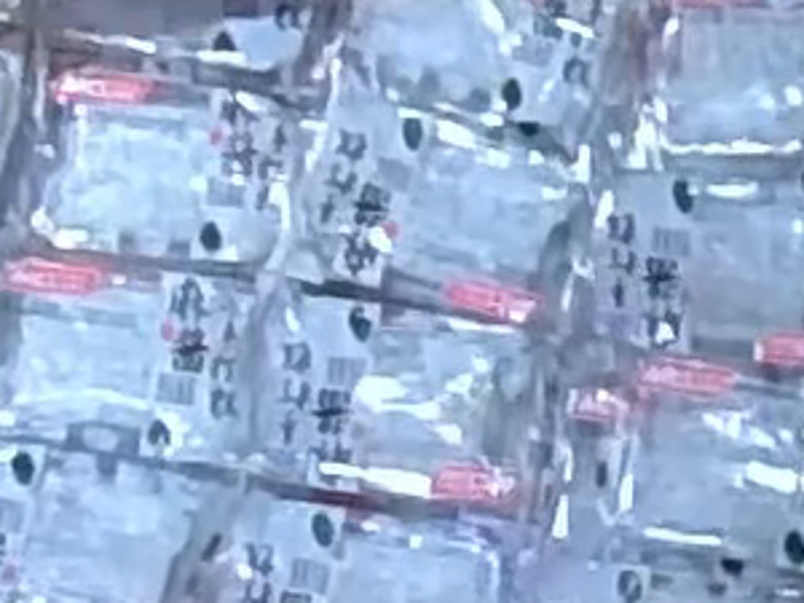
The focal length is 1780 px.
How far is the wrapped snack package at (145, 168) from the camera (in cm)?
60.0
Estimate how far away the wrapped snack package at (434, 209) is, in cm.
59.0
